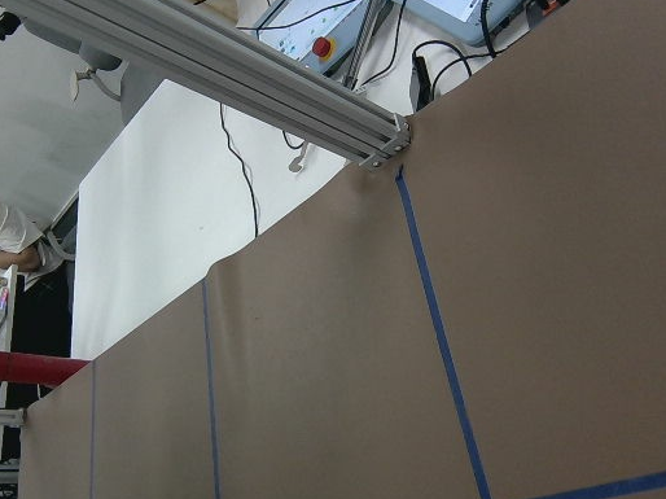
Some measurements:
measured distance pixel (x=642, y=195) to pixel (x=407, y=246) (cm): 22.9
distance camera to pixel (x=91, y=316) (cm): 149.3
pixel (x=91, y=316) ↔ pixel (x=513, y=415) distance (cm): 124.9
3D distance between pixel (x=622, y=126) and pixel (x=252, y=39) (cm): 31.8
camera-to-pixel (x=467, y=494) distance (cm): 52.2
